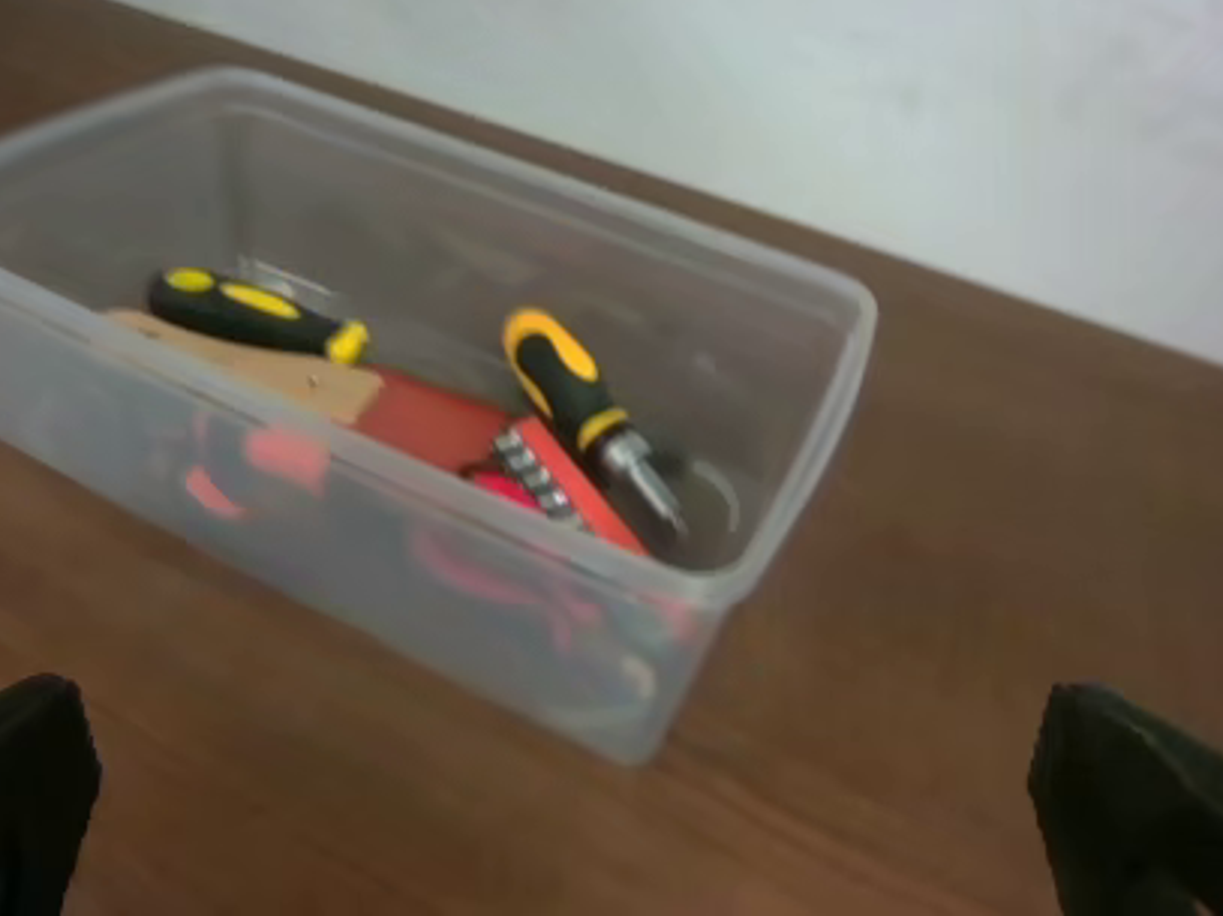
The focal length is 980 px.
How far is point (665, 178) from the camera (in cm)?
66.9
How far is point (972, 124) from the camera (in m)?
0.570
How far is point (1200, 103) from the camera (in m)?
0.517
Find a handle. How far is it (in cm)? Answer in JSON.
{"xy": [205, 301], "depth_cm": 43.3}
